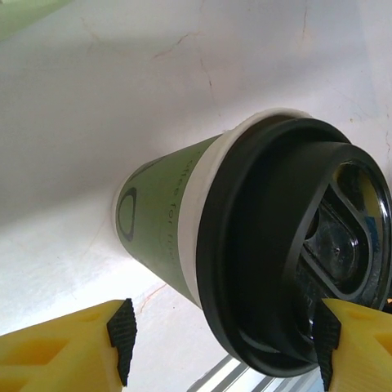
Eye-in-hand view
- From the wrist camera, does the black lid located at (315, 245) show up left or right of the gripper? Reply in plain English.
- Aligning the TCP with the black lid located at (315, 245) requires a shift to the right.
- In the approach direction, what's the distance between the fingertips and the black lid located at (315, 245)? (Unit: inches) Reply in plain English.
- Moving straight along its axis, the tool tip reaches the level of the black lid located at (315, 245) after 0.7 inches.
